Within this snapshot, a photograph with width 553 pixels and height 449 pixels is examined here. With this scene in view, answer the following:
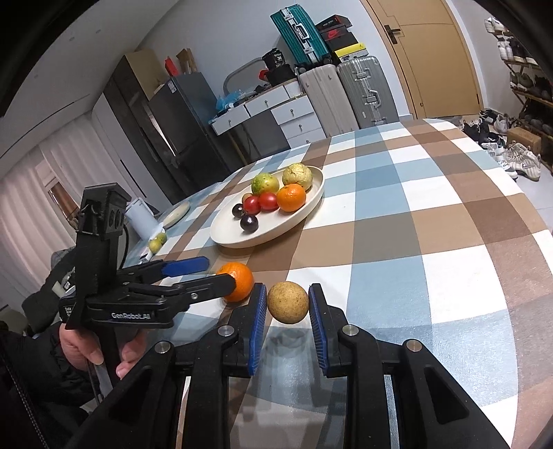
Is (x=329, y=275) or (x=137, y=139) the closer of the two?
(x=329, y=275)

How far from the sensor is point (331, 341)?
0.072 meters

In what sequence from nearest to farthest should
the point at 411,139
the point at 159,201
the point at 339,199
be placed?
the point at 339,199 → the point at 411,139 → the point at 159,201

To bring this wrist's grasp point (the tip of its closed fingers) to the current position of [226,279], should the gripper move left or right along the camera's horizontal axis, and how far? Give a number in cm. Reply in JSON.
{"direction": "left", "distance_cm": 5.2}

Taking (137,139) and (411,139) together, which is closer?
(411,139)

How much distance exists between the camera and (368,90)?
1.299 meters

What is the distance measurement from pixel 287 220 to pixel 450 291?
0.187 metres

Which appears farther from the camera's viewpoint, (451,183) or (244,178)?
(244,178)

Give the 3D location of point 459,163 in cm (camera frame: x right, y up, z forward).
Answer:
(25.1, 11.0, 21.8)

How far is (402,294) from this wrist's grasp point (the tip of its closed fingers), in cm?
9.1

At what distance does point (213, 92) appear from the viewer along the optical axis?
6.827 ft

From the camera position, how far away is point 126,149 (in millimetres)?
2487

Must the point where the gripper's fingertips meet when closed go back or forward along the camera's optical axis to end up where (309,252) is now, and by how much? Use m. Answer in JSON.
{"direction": "forward", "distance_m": 0.103}

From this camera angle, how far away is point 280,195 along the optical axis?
0.969 ft

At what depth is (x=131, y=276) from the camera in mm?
158

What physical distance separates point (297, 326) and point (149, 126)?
3.155 metres

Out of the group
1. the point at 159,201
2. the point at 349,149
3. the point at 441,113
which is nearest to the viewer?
the point at 349,149

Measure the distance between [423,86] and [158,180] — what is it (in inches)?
149.64

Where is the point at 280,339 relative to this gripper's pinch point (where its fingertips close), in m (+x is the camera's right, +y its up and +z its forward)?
(-0.007, -0.047, 0.035)

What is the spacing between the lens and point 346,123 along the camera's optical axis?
5.195 feet

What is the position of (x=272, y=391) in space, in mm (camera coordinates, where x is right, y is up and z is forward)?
(-10, -114, 129)

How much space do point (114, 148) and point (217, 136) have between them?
2321 mm

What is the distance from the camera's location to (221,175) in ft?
7.608

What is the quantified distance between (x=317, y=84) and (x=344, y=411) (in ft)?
6.277

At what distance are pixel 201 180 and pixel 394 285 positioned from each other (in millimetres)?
2728

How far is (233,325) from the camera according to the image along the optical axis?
8.0 cm

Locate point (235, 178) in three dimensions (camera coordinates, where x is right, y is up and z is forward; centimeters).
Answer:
(-16.0, 19.0, 63.7)
